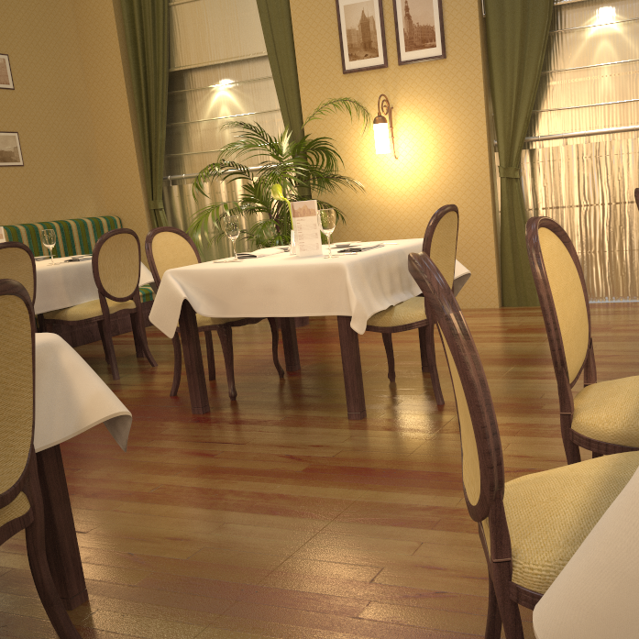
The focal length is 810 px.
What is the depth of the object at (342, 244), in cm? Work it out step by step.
Edges: (329, 245), (360, 243)
Real size ≈ 17.4 cm
Size in pixels = √((360 - 329)² + (245 - 243)²) = 31 px
Distance = focal length · real size / size in pixels = 810 · 17.4 / 31 = 454.6 cm
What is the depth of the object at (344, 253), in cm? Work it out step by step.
Edges: (329, 254), (356, 252)
Real size ≈ 13.4 cm
Size in pixels = √((356 - 329)² + (254 - 252)²) = 27 px
Distance = focal length · real size / size in pixels = 810 · 13.4 / 27 = 402.0 cm
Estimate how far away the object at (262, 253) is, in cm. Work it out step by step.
Edges: (237, 257), (288, 250)
Real size ≈ 28.1 cm
Size in pixels = √((288 - 237)² + (257 - 250)²) = 51 px
Distance = focal length · real size / size in pixels = 810 · 28.1 / 51 = 446.3 cm
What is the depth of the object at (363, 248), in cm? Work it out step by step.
Edges: (337, 249), (384, 245)
Real size ≈ 24.7 cm
Size in pixels = √((384 - 337)² + (249 - 245)²) = 47 px
Distance = focal length · real size / size in pixels = 810 · 24.7 / 47 = 425.7 cm
